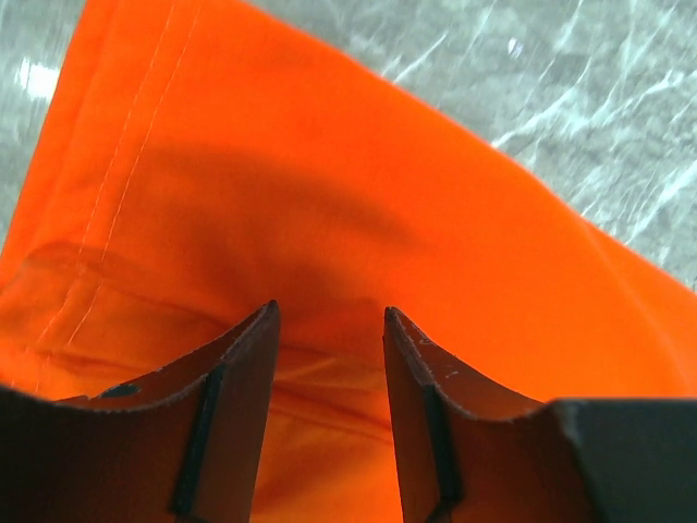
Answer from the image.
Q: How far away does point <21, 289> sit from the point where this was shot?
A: 4.8 in.
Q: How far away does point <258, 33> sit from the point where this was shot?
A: 5.3 in.
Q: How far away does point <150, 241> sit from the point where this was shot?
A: 5.3 in.
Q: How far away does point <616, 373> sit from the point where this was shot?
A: 9.0 in.
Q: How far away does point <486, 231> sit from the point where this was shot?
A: 7.3 in.
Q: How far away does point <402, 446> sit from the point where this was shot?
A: 4.0 in.
